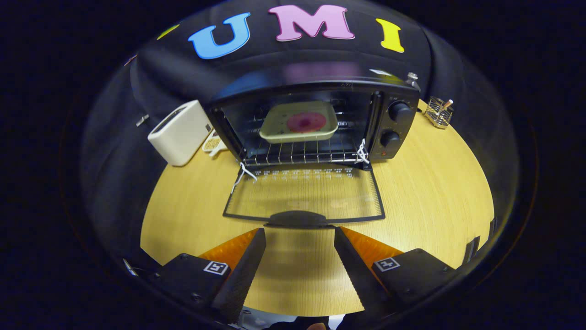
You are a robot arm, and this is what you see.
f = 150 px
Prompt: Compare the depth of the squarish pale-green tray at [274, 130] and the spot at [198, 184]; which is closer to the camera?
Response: the squarish pale-green tray at [274, 130]

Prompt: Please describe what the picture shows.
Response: A wide-angle view shows a two-jawed gripper in front of an open black toaster oven on a wooden table, with colourful letters on the dark backdrop behind it.

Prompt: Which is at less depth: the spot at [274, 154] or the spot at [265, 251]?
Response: the spot at [265, 251]

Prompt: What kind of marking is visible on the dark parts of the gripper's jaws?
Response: Square black-and-white markers

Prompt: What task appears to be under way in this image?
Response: The gripper appears to be placing something into a small oven or taking it out.

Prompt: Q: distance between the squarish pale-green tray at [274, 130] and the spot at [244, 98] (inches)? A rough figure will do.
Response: 4 inches

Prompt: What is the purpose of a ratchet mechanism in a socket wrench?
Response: It allows the handle to swing back without turning the fastener, so the tool need not be repositioned after each stroke.

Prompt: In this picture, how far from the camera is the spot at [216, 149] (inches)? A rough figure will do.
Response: 16 inches

